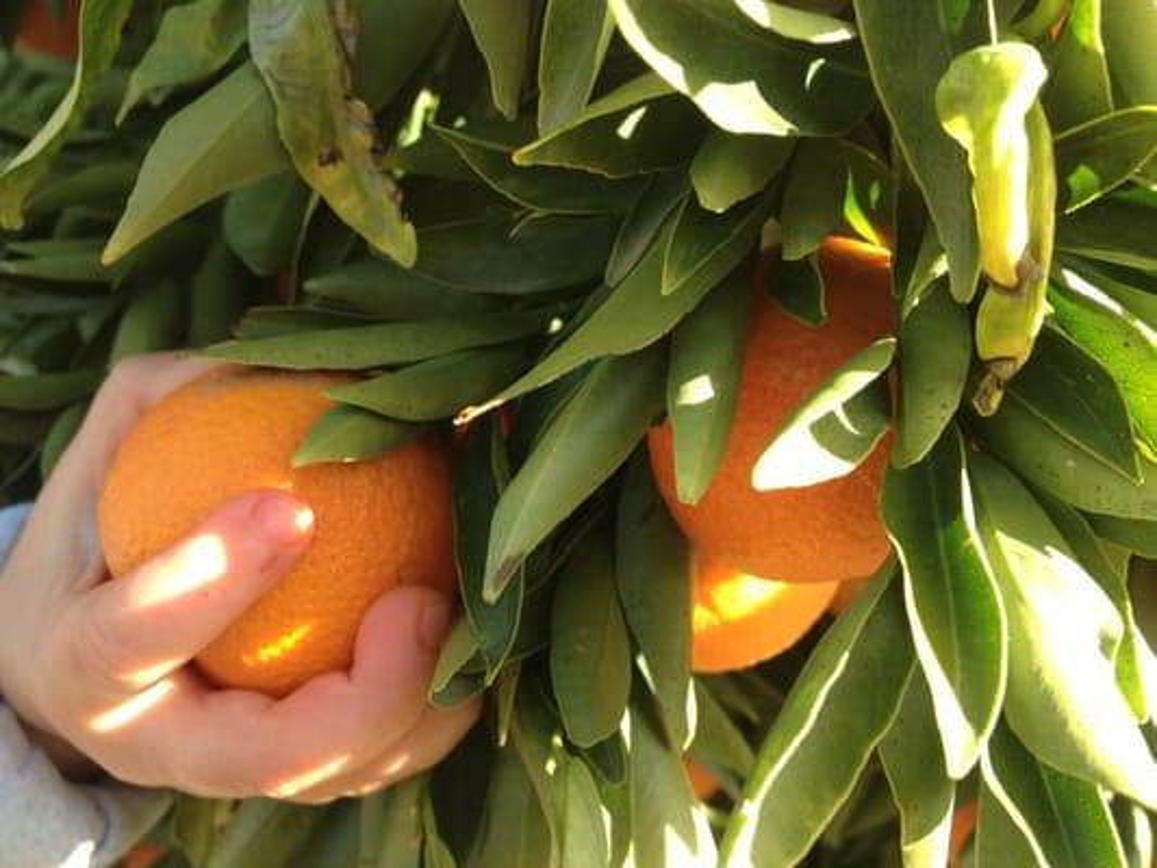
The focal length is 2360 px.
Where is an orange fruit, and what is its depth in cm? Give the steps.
Position in the image: (341, 500)
Endpoints: (133, 435), (450, 586)
Size in the image = √((450 - 133)² + (586 - 435)²) = 351 px
True size ≈ 7.4 cm
Distance from the camera = focal length · true size / size in the image = 2360 · 7.4 / 351 = 49.8 cm
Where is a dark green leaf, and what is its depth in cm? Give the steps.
Position in the image: (383, 341)
Endpoints: (209, 354), (548, 320)
Size in the image = √((548 - 209)² + (354 - 320)²) = 341 px
True size ≈ 7.2 cm
Distance from the camera = focal length · true size / size in the image = 2360 · 7.2 / 341 = 49.8 cm
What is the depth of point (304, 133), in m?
0.467
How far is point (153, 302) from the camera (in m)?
0.612
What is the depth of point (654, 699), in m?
0.507
